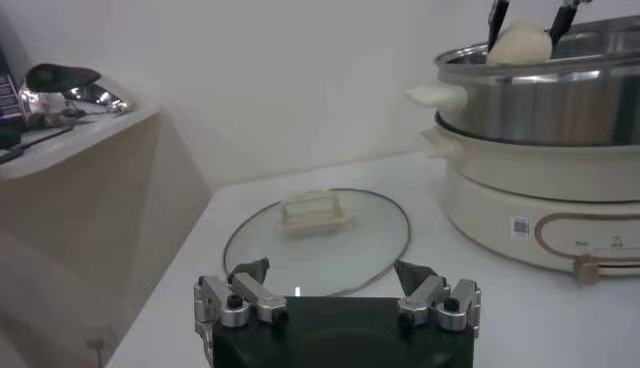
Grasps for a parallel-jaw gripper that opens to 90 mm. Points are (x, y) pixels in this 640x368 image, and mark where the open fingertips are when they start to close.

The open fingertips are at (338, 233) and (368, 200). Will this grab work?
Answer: No

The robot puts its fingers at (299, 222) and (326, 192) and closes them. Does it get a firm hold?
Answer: Yes

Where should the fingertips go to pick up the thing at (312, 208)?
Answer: [[331, 226], [344, 202]]

